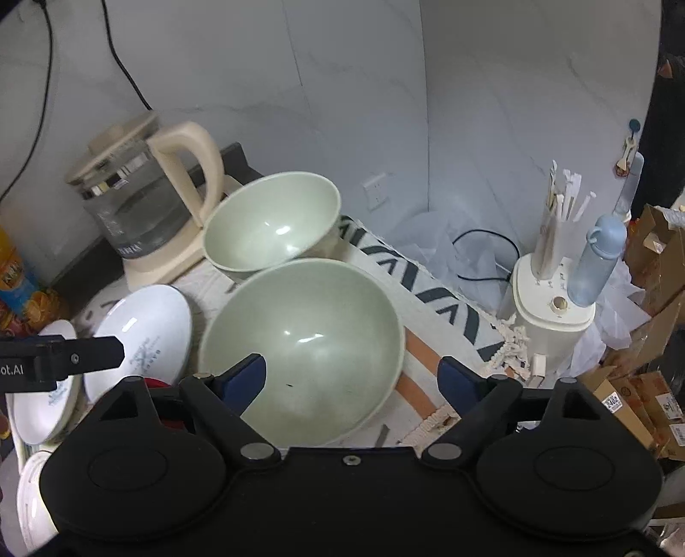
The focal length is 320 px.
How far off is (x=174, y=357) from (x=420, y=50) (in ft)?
2.780

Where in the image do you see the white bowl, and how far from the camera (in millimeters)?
[141, 334], 324 millimeters

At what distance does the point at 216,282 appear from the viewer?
1.186 feet

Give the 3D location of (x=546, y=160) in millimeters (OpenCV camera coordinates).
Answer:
(460, -288, 611)

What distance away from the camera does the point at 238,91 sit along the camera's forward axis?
0.462m

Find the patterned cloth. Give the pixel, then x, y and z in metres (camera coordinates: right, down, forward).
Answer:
[450,312], at (0.093, 0.029, 0.290)

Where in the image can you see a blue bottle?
(600, 261)

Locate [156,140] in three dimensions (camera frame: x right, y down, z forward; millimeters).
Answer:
(-215, -157, 279)

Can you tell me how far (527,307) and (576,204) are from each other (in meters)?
0.222

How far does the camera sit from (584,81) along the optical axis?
0.406 meters

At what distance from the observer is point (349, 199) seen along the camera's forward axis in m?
0.809

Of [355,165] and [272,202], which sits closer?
[272,202]

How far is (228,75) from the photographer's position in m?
0.431

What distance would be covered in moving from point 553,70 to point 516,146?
231mm

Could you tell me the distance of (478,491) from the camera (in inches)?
1.72

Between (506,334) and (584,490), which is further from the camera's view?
(506,334)

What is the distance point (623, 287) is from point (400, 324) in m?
0.856

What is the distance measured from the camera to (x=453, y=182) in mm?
916

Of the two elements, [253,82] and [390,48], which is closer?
[253,82]

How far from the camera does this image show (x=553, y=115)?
52.2 centimetres
